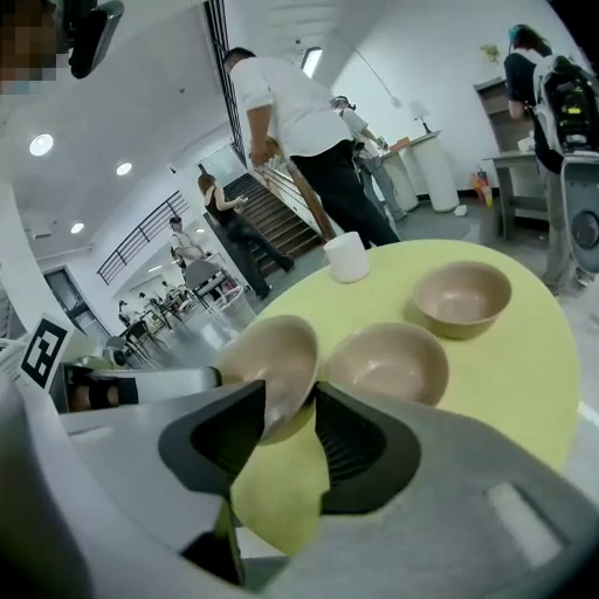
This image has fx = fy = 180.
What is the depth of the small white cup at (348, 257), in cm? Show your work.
True span ≈ 8.5 cm
Edge pixels: (328, 263), (367, 252)
Span in the image = √((367 − 328)² + (263 − 252)²) = 41 px
Distance = focal length × true span ÷ span in the image = 180 × 8.5 ÷ 41 = 37.3 cm
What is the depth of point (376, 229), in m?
0.802
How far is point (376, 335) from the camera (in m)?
0.180
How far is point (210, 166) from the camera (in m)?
5.011
